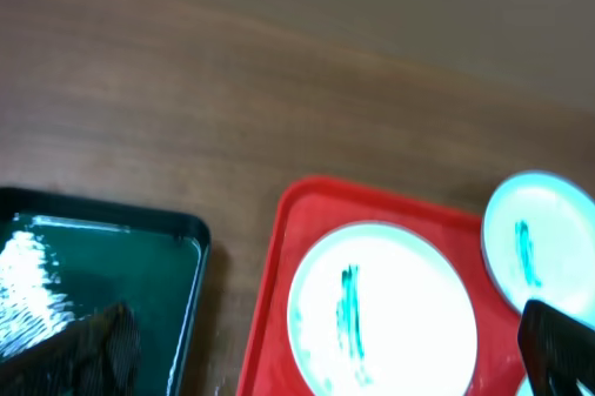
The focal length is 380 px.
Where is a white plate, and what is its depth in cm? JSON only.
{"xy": [412, 319], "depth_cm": 37.6}
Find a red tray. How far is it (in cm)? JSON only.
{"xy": [325, 202], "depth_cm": 42.0}
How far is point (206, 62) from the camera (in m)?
0.48
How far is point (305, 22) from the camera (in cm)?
53.5
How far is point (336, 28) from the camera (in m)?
0.54
